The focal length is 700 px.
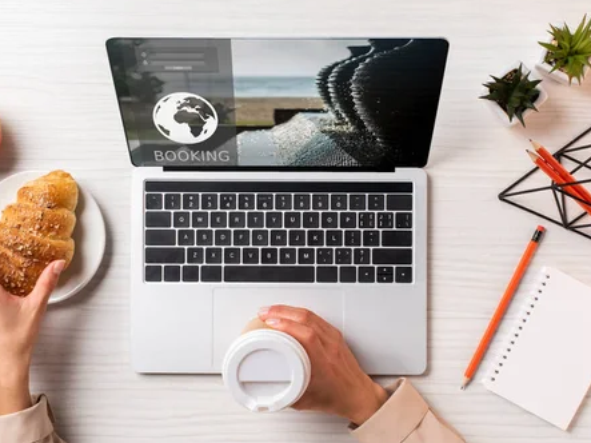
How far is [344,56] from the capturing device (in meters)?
0.82

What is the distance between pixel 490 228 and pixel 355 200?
18 cm

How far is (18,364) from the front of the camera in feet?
2.72

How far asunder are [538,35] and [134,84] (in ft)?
1.70

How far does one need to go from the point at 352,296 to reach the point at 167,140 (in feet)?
0.99

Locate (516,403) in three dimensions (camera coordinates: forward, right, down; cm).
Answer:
(89, 28, 23)

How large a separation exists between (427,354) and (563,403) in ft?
0.59

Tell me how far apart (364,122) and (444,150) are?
5.0 inches

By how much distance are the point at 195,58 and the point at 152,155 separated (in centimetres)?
14

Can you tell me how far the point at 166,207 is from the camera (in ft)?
2.87

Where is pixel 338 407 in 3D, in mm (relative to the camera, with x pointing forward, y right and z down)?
(839, 51, 222)

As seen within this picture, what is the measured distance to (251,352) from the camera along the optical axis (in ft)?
2.42

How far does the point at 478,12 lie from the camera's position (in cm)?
91

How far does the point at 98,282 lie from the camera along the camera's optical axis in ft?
2.93

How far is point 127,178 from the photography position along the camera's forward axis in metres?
0.90

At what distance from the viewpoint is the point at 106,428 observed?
35.2 inches

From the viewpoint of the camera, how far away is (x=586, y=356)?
2.93 feet

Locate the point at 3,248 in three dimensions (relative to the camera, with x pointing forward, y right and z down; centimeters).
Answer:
(83, -35, 3)
